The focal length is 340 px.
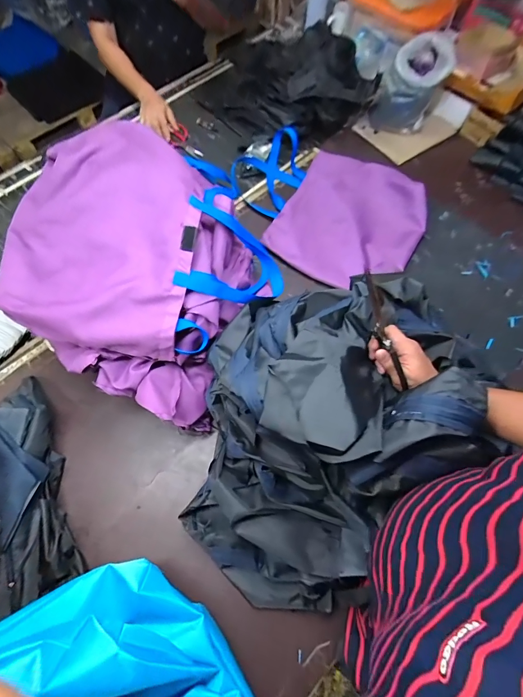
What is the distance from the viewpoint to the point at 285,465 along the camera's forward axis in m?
0.57

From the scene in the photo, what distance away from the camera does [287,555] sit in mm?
568

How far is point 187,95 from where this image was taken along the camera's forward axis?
122.4 centimetres

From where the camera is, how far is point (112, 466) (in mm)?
736

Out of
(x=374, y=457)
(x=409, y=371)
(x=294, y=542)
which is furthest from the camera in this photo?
(x=294, y=542)

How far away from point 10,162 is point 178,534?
2394 millimetres

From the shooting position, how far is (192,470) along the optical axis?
0.72m

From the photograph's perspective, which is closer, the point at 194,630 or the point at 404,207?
the point at 194,630

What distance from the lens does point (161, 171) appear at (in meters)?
0.63

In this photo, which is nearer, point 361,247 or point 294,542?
point 294,542

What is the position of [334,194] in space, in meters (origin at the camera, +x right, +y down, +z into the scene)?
(0.212, -0.445, 0.974)

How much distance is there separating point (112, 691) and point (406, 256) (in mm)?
1041

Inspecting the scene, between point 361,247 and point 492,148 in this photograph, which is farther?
point 492,148

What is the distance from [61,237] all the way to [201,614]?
2.391 ft

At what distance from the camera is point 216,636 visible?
1.921 feet

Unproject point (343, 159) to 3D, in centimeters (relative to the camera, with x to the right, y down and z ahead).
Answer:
(24.9, -57.6, 102.8)

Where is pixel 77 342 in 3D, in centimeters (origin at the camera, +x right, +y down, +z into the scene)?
(-33.7, -1.2, 62.0)

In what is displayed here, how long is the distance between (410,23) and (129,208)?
1.18 meters

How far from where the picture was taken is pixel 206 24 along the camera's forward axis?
3.898 feet

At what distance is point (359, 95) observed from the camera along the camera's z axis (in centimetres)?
103.5

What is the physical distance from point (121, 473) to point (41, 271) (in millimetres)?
447

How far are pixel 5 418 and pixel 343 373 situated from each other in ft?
2.17

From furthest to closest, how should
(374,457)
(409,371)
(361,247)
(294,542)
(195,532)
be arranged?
(361,247) → (195,532) → (294,542) → (409,371) → (374,457)
